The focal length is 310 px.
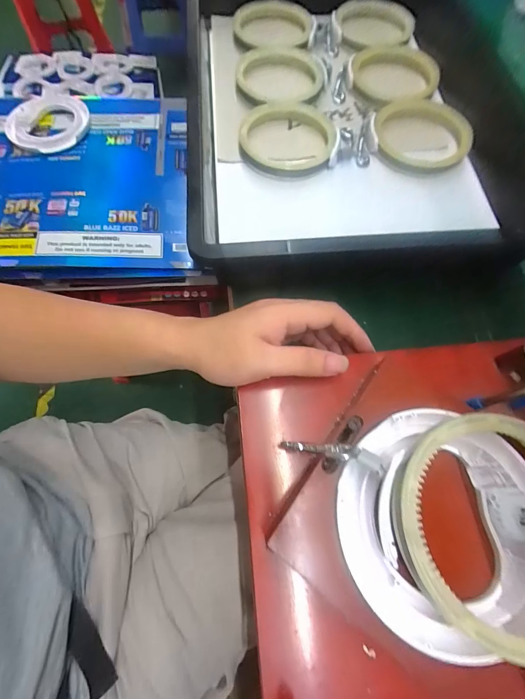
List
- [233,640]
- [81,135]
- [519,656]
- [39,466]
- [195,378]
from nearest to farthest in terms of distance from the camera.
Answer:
[519,656]
[233,640]
[39,466]
[81,135]
[195,378]

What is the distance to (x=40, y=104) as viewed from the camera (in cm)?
53.1

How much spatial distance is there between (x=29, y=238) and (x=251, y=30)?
0.468 m

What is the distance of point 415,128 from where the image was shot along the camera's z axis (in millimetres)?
421

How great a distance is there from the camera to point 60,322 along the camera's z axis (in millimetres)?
267

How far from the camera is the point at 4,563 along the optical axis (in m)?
0.267

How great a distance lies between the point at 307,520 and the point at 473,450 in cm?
12.1

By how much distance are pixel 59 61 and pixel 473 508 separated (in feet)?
5.576

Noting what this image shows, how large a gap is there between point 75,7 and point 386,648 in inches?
78.89

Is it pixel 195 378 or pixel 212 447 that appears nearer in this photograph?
pixel 212 447

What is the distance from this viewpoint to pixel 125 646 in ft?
1.006

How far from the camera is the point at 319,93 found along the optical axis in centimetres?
43.8

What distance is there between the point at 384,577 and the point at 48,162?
70.0cm

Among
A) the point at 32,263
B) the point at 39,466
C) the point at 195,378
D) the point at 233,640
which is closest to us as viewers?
the point at 233,640

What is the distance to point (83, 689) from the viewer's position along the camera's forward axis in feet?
0.959

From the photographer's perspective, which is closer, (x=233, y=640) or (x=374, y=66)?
(x=233, y=640)

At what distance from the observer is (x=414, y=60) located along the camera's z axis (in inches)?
18.17

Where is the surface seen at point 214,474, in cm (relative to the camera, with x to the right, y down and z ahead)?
(-6.6, 17.1, 43.0)

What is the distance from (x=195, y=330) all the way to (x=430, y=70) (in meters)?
0.518

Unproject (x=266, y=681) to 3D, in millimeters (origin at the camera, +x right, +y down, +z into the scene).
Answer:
(3, 218, 206)

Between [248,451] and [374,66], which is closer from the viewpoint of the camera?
[248,451]

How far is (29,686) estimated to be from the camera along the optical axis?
24.0 centimetres

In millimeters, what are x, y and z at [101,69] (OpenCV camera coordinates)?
(-579, -1010, 1132)
